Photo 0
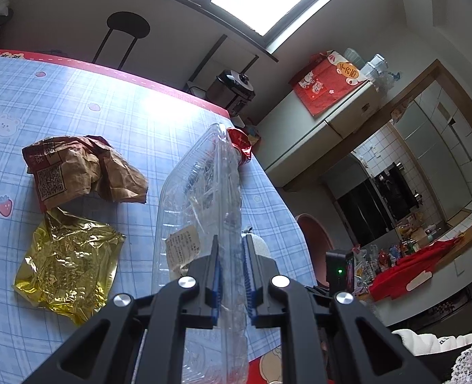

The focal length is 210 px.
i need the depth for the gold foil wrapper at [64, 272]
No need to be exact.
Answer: I'd say 150 millimetres.
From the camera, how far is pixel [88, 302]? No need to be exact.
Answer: Roughly 152 millimetres from the viewpoint.
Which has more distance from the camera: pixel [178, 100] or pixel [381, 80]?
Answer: I'd go with pixel [381, 80].
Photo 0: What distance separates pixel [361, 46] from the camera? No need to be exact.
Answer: 1442 millimetres or so.
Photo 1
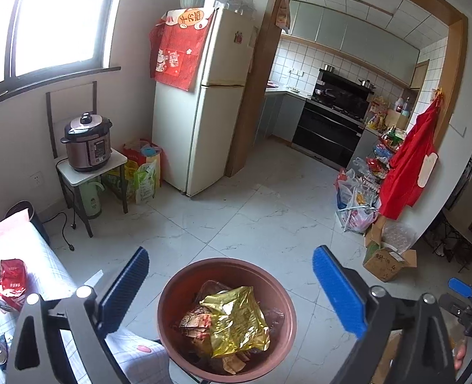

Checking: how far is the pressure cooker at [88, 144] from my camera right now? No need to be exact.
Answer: About 828 millimetres.
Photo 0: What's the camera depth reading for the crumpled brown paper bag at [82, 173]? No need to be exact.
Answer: Its depth is about 178 millimetres.
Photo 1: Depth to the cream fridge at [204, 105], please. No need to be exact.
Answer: Somewhere near 1191 millimetres.
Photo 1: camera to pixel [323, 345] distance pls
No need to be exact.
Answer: 868 millimetres.
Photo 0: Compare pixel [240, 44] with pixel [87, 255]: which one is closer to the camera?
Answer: Looks like pixel [87, 255].
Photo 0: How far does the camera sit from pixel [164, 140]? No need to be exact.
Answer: Close to 391 millimetres.
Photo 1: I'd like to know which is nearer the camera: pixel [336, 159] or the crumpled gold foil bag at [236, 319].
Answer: Looks like the crumpled gold foil bag at [236, 319].
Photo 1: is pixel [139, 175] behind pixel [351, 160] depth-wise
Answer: no
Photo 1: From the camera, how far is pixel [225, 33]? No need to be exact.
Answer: 957 millimetres, roughly.
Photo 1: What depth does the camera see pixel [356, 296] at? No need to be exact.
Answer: Its depth is about 69 millimetres.
